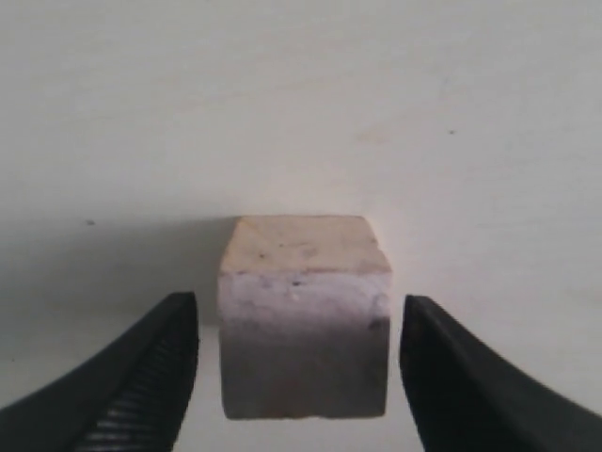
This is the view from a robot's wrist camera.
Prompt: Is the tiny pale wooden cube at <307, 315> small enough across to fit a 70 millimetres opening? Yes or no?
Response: Yes.

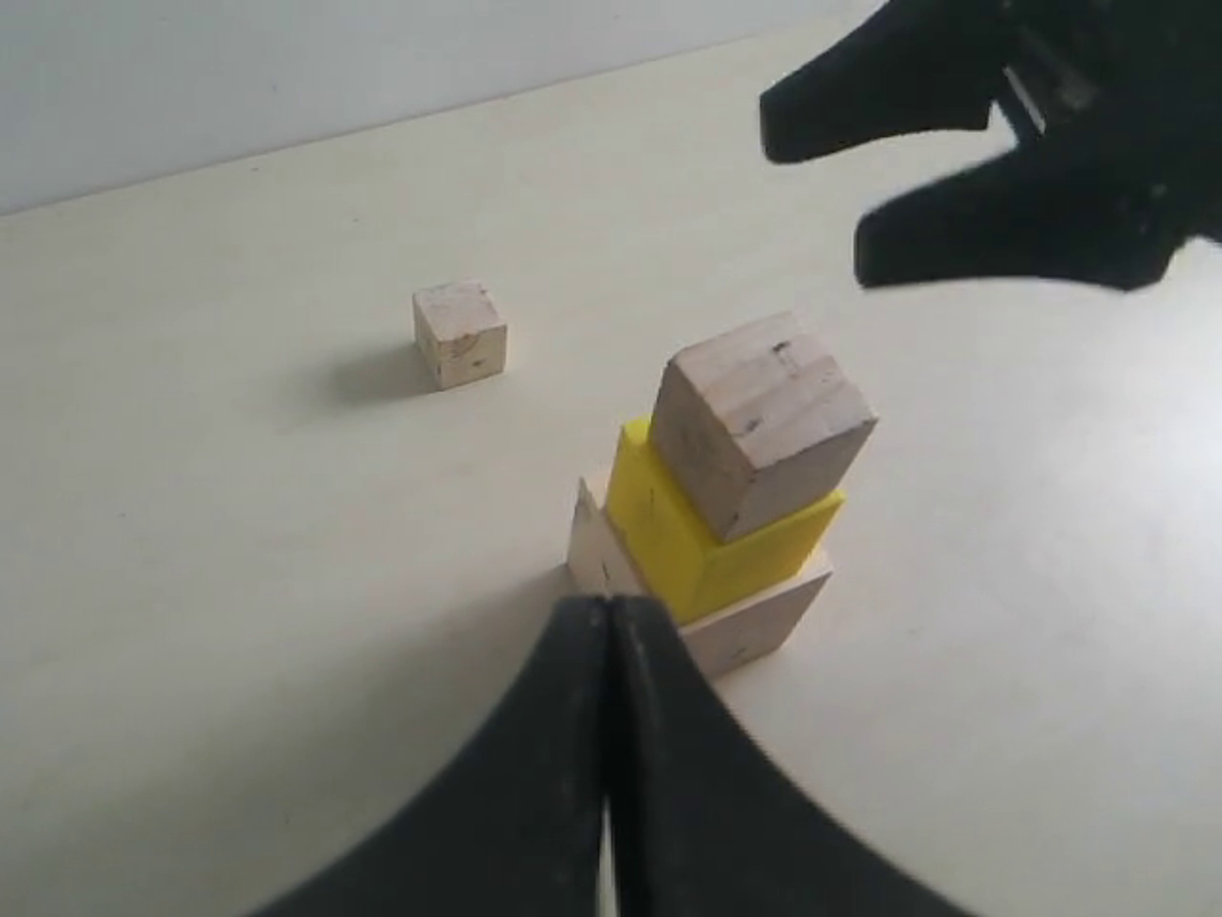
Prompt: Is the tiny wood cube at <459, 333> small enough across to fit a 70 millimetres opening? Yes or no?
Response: Yes.

